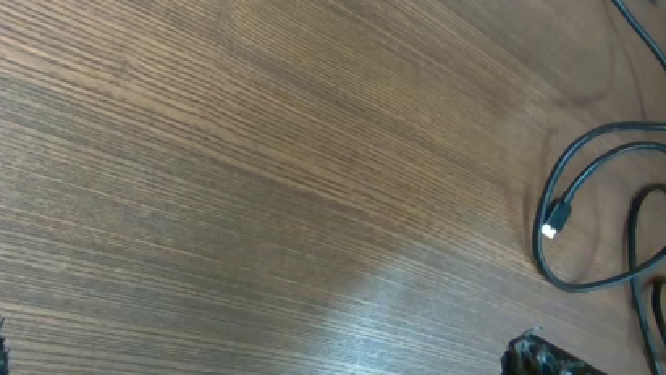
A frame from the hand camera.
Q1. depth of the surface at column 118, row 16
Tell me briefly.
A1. The surface at column 118, row 16 has a depth from the camera of 21.5 centimetres.

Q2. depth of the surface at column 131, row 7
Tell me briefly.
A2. The surface at column 131, row 7 has a depth from the camera of 21.9 centimetres.

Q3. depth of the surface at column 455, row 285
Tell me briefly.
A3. The surface at column 455, row 285 has a depth from the camera of 33.7 centimetres.

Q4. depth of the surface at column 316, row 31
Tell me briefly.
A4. The surface at column 316, row 31 has a depth from the camera of 28.3 centimetres.

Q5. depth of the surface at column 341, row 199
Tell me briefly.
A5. The surface at column 341, row 199 has a depth from the camera of 28.5 centimetres.

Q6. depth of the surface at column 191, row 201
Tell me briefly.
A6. The surface at column 191, row 201 has a depth from the camera of 23.0 centimetres.

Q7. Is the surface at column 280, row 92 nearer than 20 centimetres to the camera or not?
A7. No.

